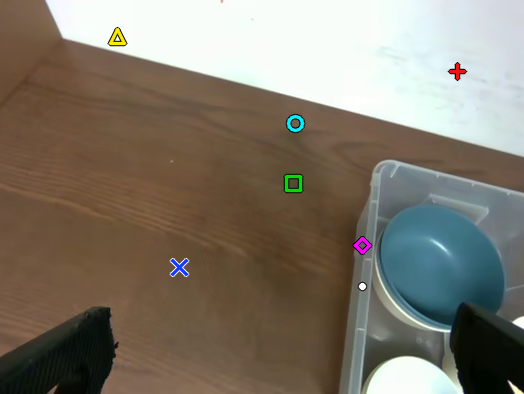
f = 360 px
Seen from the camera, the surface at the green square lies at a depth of 62 cm.
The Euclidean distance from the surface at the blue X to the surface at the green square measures 23 cm.
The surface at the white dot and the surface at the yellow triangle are 66 cm apart.
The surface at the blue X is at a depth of 53 cm.
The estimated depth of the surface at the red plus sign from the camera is 57 cm.
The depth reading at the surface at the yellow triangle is 71 cm.
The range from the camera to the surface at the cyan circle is 68 cm.
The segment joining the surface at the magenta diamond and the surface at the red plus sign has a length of 34 cm.
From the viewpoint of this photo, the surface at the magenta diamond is 50 cm away.
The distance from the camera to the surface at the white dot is 40 cm.
